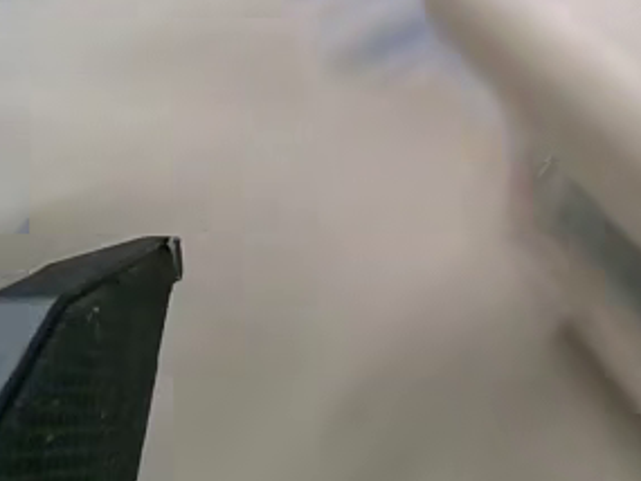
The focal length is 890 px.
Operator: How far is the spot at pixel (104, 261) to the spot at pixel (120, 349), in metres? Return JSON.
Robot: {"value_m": 0.011}
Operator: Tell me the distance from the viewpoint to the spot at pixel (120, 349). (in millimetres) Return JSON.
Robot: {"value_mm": 88}
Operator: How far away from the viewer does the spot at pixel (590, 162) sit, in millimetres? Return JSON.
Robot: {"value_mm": 127}
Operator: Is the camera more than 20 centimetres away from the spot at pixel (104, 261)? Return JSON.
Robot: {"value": false}
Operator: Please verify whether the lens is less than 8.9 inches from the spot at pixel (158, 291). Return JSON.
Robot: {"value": true}
